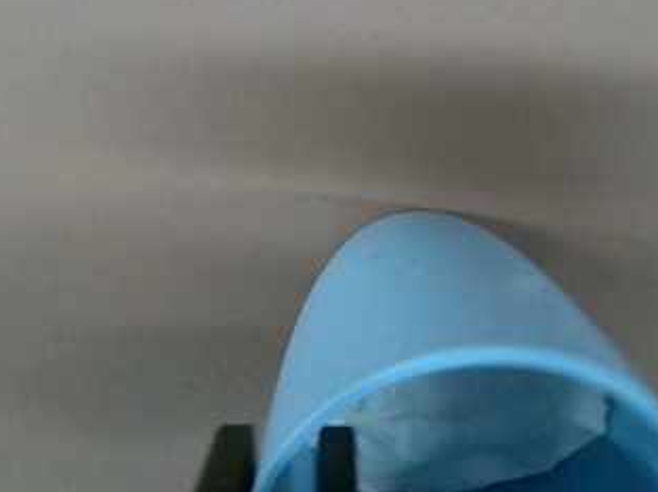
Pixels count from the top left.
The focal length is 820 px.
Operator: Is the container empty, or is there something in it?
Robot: It has some pale, crumpled material inside it.
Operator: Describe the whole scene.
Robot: A light blue, rounded container sits at the lower right, with its open end facing the bottom of the picture and something pale and crumpled inside. Two dark gripper fingers reach in from the bottom edge, one on each side of the container's wall. The rest of the view is a plain greyish-brown surface with soft shadows.
Operator: How do the spot at pixel column 595, row 442 and the blue cup located at column 453, row 347 compare, which is closer to the camera? Reply in plain English.
Robot: Pretty sure it's the blue cup located at column 453, row 347.
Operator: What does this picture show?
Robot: It shows a light blue cup-like container with pale, crumpled material inside, against a plain greyish-brown surface, with two dark gripper fingers at its rim.
